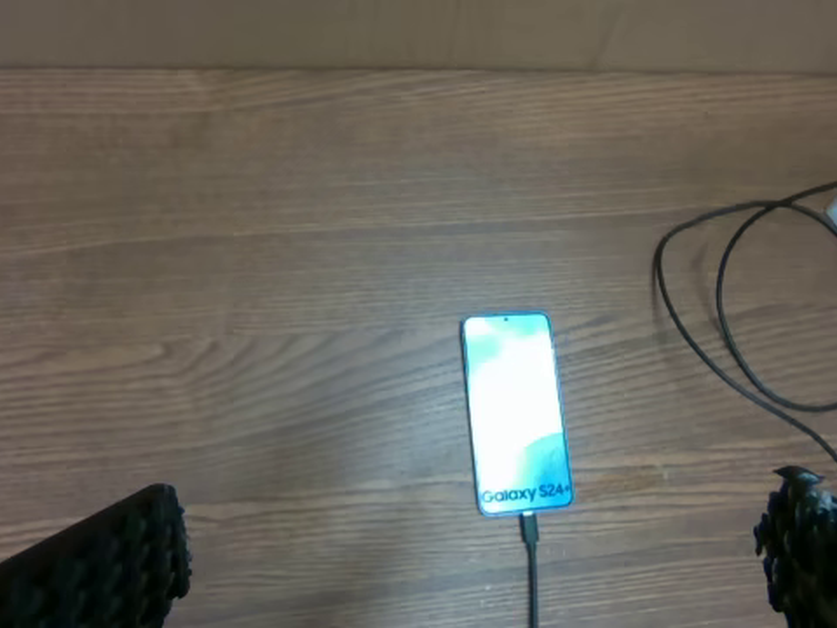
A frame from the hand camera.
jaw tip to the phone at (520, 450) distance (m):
0.36
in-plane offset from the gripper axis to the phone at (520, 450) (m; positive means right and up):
(0.05, -0.22)
